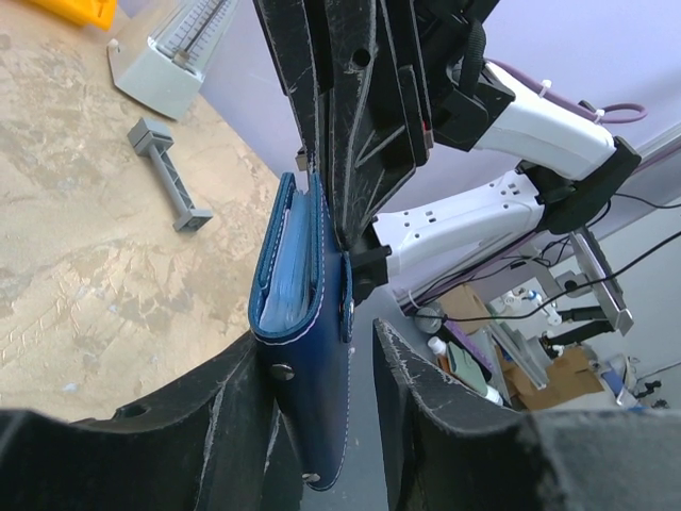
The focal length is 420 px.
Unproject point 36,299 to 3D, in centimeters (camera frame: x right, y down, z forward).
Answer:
(-22.6, 3.0, 29.8)

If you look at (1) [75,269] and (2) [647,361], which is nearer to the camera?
(1) [75,269]

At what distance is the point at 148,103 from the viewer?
1.747ft

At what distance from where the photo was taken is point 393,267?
0.483 metres

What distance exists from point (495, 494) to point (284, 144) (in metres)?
0.757

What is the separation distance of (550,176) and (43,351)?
1.666ft

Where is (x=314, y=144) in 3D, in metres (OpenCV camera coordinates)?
(-0.014, -0.049, 0.176)

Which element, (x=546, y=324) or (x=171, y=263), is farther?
(x=546, y=324)

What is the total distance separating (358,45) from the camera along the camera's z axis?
17.4 cm

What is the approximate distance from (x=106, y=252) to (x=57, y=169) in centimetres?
9.0

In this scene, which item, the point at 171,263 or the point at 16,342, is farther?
the point at 171,263

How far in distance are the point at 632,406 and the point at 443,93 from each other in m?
2.908

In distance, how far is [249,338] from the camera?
0.118m

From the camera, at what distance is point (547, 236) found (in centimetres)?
81.2

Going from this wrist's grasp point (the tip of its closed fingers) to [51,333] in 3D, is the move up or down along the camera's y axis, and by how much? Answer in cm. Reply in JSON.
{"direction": "down", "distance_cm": 2.9}

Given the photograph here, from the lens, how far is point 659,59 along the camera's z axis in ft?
2.065

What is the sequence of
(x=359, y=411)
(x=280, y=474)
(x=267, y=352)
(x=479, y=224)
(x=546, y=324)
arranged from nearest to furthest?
(x=267, y=352)
(x=280, y=474)
(x=479, y=224)
(x=359, y=411)
(x=546, y=324)

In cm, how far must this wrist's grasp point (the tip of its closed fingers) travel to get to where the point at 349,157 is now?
7.0

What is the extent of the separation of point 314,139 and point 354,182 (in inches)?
1.01

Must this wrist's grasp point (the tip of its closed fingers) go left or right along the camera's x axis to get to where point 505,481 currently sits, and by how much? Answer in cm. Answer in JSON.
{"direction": "right", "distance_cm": 2.2}

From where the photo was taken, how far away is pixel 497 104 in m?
0.321

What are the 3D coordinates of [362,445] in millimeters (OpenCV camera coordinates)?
(18, 224, 496)

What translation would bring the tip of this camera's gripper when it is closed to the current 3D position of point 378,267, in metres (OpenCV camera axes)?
(0.043, -0.014, 0.323)

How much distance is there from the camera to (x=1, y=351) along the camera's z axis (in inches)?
10.39

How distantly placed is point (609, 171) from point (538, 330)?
121.1 cm

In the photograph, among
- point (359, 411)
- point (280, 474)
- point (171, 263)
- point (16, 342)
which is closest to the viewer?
point (16, 342)

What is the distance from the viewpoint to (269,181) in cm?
71.5
